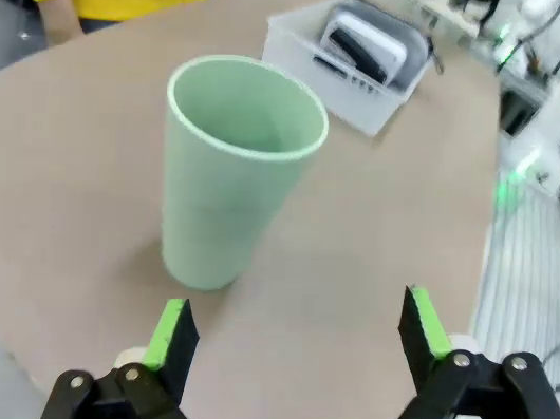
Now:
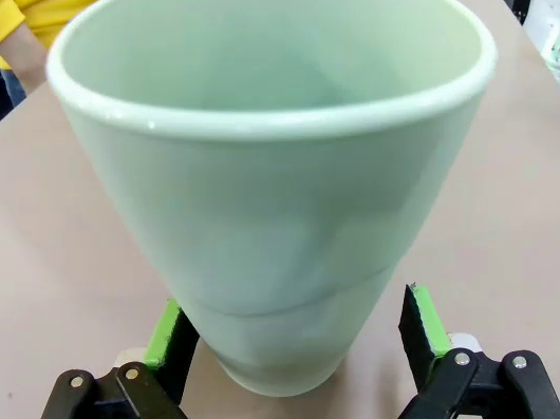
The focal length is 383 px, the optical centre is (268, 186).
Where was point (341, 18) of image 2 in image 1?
[290, 107]
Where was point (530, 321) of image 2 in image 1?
[357, 321]
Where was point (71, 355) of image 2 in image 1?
[77, 215]
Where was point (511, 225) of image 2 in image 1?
[378, 263]
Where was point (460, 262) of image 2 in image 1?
[329, 265]
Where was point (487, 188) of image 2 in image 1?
[375, 234]
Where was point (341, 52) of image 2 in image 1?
[285, 121]
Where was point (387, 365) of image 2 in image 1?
[254, 296]
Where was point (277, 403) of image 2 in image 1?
[185, 287]
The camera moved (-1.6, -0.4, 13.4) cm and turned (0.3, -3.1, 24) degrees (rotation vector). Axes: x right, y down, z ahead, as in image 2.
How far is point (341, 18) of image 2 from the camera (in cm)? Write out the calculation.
In image 1: (290, 107)
Lens distortion: too large to triangulate
Depth ≈ 10.1 cm
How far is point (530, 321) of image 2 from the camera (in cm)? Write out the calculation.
In image 1: (357, 321)
Lens distortion: too large to triangulate
Depth ≈ 17.5 cm
